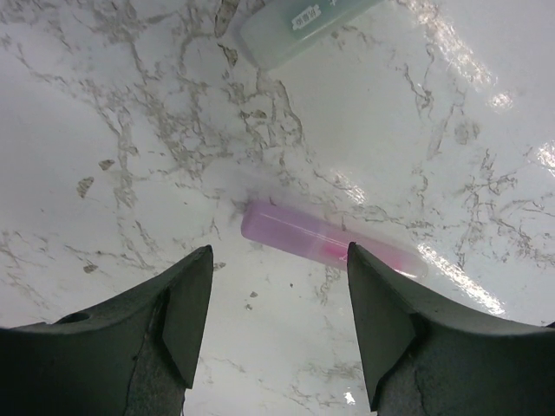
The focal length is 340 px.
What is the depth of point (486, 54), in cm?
16.0
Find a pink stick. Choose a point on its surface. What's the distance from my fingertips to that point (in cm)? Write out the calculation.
Where the fingertips would meet: at (278, 251), depth ≈ 14.9 cm
Pink stick: at (329, 242), depth ≈ 19.9 cm
Ahead = object depth - fingertip depth = 19.9 - 14.9 = 5.0 cm
Right of the fingertips ≈ 2.9 cm
Down from the fingertips ≈ 0.1 cm
Straight-line distance = √(ahead² + right² + down²) = √(5.0² + 2.9² + 0.1²) = 5.8 cm
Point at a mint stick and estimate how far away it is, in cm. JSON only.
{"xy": [299, 30], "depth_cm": 14.3}
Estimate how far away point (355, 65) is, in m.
0.163
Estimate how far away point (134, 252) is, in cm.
21.8
